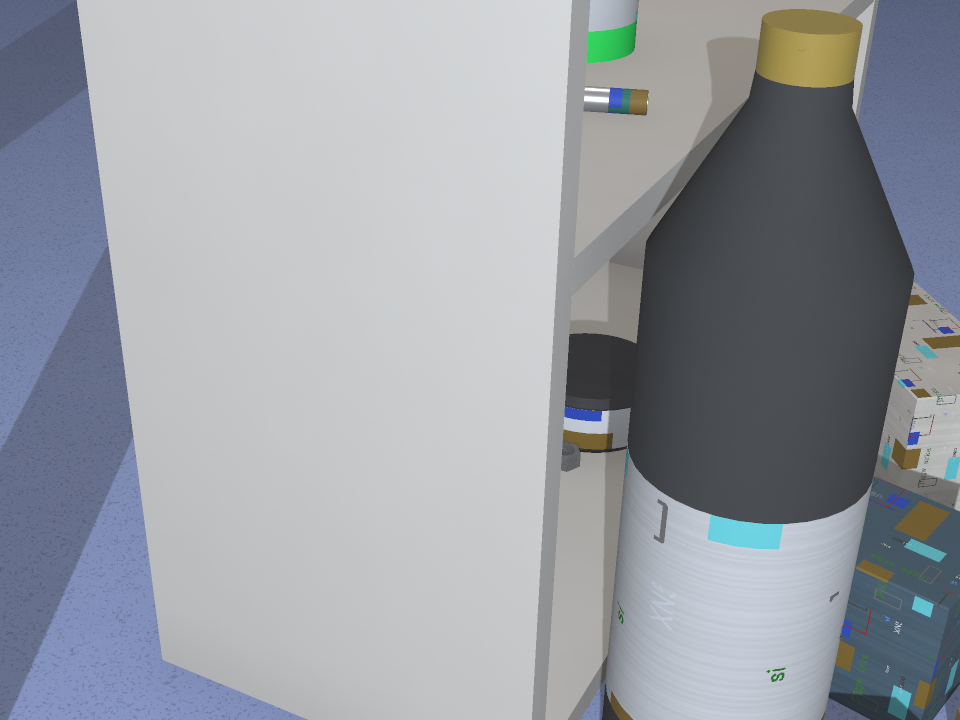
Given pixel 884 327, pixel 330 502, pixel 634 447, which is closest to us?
pixel 884 327

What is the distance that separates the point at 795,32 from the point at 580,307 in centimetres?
50.3

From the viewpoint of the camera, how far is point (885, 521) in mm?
569

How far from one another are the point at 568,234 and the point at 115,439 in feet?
1.407

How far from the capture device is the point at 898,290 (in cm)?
40.5

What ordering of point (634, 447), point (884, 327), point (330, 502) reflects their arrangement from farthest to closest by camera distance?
point (330, 502) > point (634, 447) > point (884, 327)

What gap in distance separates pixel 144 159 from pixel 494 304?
14.2cm

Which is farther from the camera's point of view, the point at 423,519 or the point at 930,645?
the point at 930,645

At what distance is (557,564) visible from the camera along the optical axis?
2.083 ft

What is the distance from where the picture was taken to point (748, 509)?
0.428m

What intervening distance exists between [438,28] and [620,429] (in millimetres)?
367

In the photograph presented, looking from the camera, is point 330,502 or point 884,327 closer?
point 884,327

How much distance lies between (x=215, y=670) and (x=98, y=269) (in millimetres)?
455

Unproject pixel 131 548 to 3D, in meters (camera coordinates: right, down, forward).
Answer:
(-0.178, 0.097, 0.661)

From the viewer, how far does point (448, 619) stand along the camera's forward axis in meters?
0.492

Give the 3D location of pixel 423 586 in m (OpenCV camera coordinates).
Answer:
(-0.021, 0.086, 0.491)

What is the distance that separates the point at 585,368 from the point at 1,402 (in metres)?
0.354

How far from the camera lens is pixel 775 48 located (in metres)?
0.387

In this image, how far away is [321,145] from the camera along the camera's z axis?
16.65 inches

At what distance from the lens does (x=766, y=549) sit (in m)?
0.435

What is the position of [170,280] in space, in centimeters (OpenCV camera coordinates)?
(-11.6, -3.0, 48.2)

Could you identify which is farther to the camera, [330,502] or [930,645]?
[930,645]

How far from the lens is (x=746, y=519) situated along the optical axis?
1.412 feet
